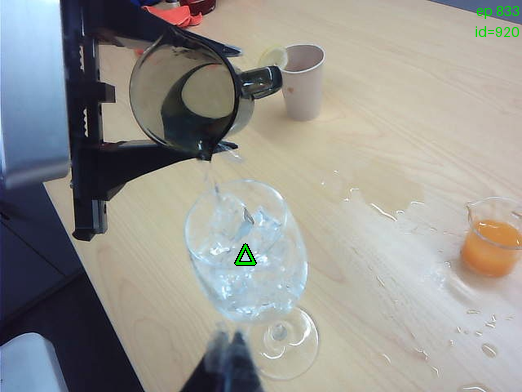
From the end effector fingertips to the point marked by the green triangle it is 146 mm.
